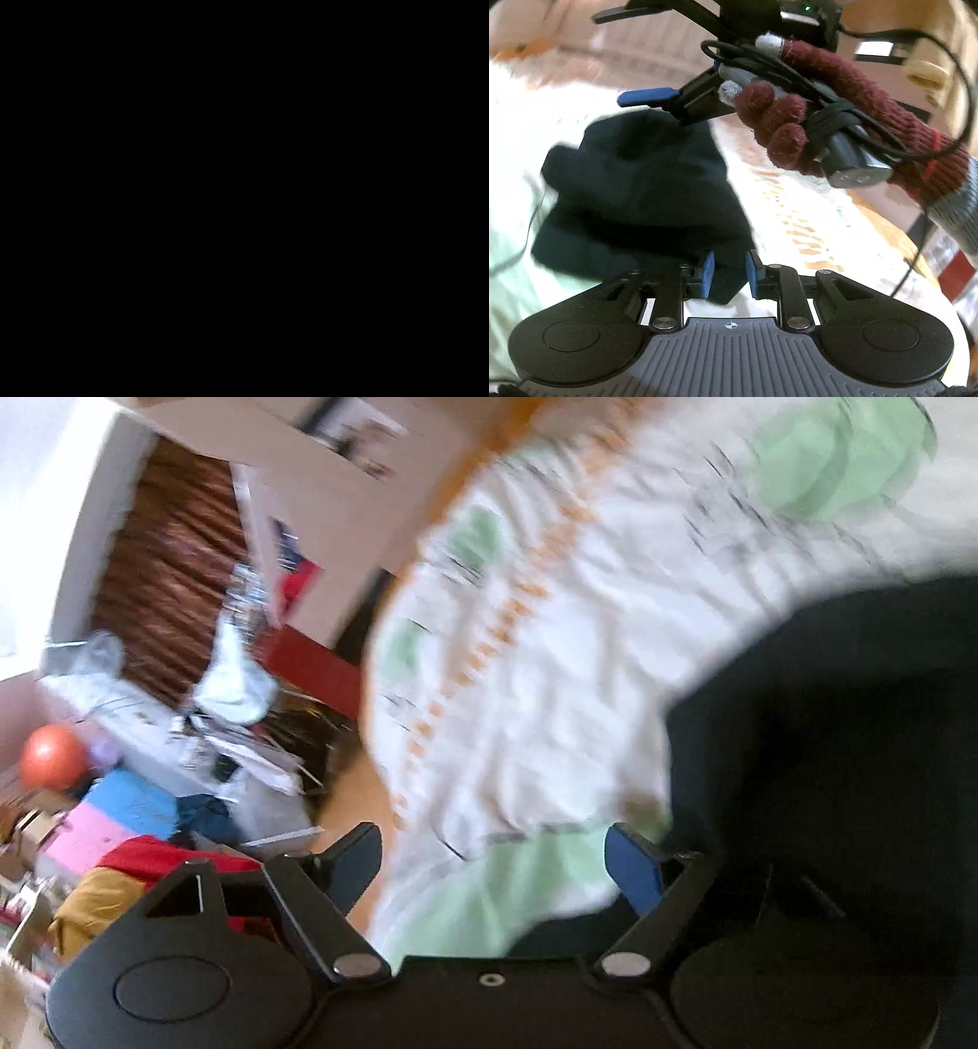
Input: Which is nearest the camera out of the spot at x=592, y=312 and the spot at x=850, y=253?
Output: spot at x=592, y=312
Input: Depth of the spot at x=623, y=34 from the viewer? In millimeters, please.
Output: 923
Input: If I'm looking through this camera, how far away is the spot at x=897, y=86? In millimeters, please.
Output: 768
